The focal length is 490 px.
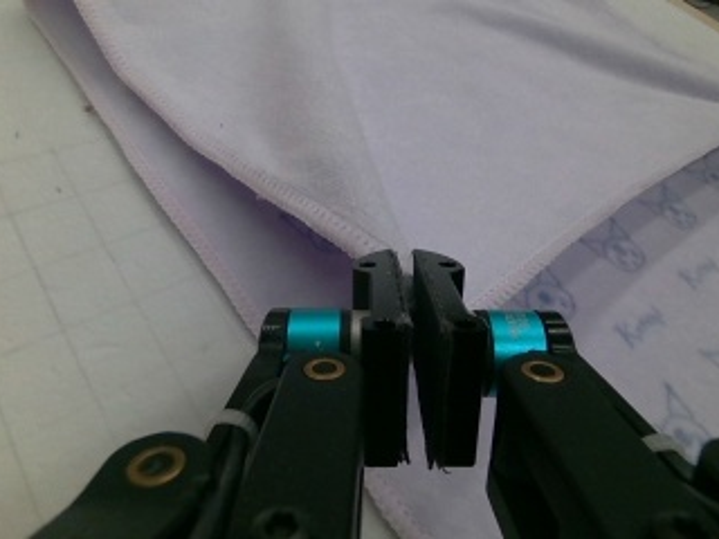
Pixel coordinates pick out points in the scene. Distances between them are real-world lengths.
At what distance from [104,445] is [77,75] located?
15.4 centimetres

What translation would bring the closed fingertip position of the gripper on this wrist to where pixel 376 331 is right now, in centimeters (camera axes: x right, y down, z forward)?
(-0.6, 0.3, -3.5)

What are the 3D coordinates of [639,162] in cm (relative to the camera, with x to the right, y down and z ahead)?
(14.1, -5.4, 24.6)

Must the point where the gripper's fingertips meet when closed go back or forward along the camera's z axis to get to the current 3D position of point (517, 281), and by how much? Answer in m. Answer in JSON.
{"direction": "forward", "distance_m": 0.057}

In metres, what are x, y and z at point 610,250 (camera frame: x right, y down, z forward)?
(0.108, -0.008, 0.210)

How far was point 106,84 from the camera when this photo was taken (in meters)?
0.20

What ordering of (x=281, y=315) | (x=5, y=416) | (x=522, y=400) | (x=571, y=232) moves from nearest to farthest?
(x=522, y=400), (x=281, y=315), (x=5, y=416), (x=571, y=232)

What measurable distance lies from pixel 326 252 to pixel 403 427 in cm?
9.6

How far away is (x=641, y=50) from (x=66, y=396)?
1.219 feet

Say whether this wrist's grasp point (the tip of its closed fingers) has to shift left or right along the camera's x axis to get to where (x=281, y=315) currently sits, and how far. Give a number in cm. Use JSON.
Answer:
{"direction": "left", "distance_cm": 2.2}

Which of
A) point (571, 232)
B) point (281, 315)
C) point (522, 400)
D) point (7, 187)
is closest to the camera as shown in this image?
point (522, 400)

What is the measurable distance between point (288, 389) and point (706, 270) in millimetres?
222

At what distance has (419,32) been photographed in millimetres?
272

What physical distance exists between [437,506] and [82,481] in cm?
8.8

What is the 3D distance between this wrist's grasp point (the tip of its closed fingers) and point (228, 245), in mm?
74

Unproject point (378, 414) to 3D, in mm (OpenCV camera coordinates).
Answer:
(3, 24, 81)

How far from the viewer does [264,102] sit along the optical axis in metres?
0.20

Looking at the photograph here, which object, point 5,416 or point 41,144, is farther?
point 41,144

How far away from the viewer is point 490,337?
0.08 m

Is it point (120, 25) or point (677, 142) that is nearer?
point (120, 25)

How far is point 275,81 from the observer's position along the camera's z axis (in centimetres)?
20.6

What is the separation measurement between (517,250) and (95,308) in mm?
147

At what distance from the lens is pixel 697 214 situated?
0.794 feet

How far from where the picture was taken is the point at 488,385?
0.266 ft

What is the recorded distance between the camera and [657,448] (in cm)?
6.1

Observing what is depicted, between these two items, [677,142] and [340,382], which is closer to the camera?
[340,382]

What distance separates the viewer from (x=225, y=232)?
0.545ft
